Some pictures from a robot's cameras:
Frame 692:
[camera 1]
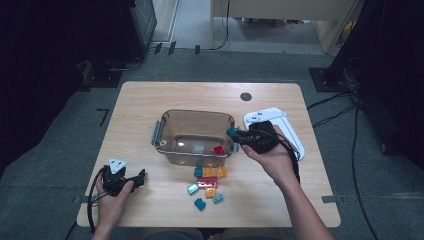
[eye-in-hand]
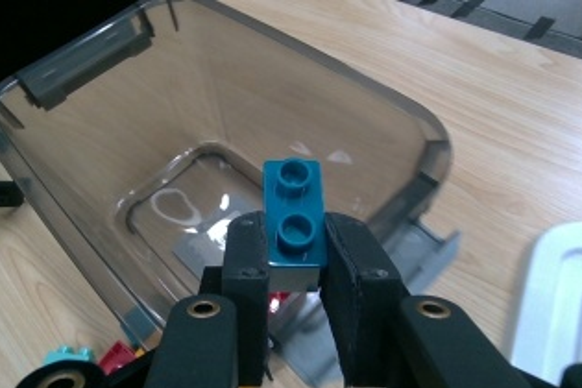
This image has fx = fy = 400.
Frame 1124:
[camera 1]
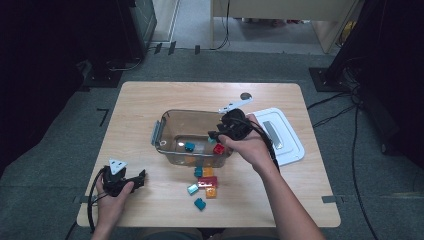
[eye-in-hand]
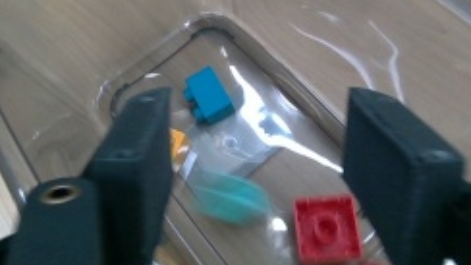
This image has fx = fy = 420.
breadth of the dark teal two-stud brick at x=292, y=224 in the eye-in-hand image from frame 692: 1.6 cm
